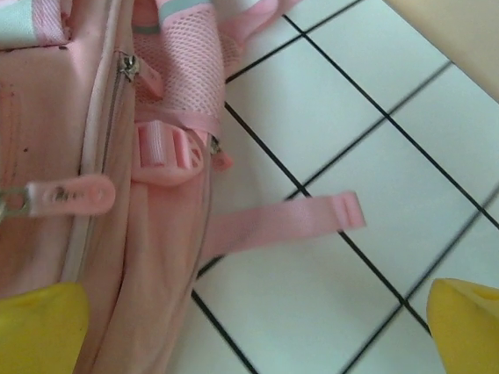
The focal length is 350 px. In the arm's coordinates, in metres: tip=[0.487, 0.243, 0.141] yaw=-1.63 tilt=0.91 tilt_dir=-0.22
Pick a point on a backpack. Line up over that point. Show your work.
Backpack: pixel (97, 89)
Spot straight below the gripper: (213, 317)
Error right in the picture ≈ -0.062 m
Error up in the picture ≈ 0.088 m
Picture right, in the arm's axes = (cos(yaw), sin(yaw)) = (cos(-1.63), sin(-1.63)) = (-0.059, -0.998)
Picture up, in the arm's axes = (-sin(yaw), cos(yaw)) = (0.998, -0.059)
Move = error right × picture right + error up × picture up = -0.062 × (-0.059, -0.998) + 0.088 × (0.998, -0.059) = (0.091, 0.057) m
Target = tip + move = (0.487, 0.243) + (0.091, 0.057) = (0.578, 0.300) m
Length of the move = √(0.091² + 0.057²) = 0.107 m
Lined up to begin with (within 0.02 m)? 0.107 ≥ 0.02, so no
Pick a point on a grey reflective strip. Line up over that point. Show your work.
Grey reflective strip: pixel (187, 1)
Spot straight below the gripper: (213, 317)
Error right in the picture ≈ -0.029 m
Error up in the picture ≈ 0.180 m
Picture right, in the arm's axes = (cos(yaw), sin(yaw)) = (cos(-1.63), sin(-1.63)) = (-0.059, -0.998)
Picture up, in the arm's axes = (-sin(yaw), cos(yaw)) = (0.998, -0.059)
Move = error right × picture right + error up × picture up = -0.029 × (-0.059, -0.998) + 0.180 × (0.998, -0.059) = (0.181, 0.018) m
Target = tip + move = (0.487, 0.243) + (0.181, 0.018) = (0.668, 0.261) m
Length of the move = √(0.181² + 0.018²) = 0.182 m
Lined up to begin with (within 0.02 m)? 0.182 ≥ 0.02, so no
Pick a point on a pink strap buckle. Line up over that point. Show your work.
Pink strap buckle: pixel (167, 154)
Spot straight below the gripper: (213, 317)
Error right in the picture ≈ -0.031 m
Error up in the picture ≈ 0.070 m
Picture right, in the arm's axes = (cos(yaw), sin(yaw)) = (cos(-1.63), sin(-1.63)) = (-0.059, -0.998)
Picture up, in the arm's axes = (-sin(yaw), cos(yaw)) = (0.998, -0.059)
Move = error right × picture right + error up × picture up = -0.031 × (-0.059, -0.998) + 0.070 × (0.998, -0.059) = (0.072, 0.027) m
Target = tip + move = (0.487, 0.243) + (0.072, 0.027) = (0.559, 0.270) m
Length of the move = √(0.072² + 0.027²) = 0.077 m
Lined up to begin with (within 0.02 m)? 0.077 ≥ 0.02, so no
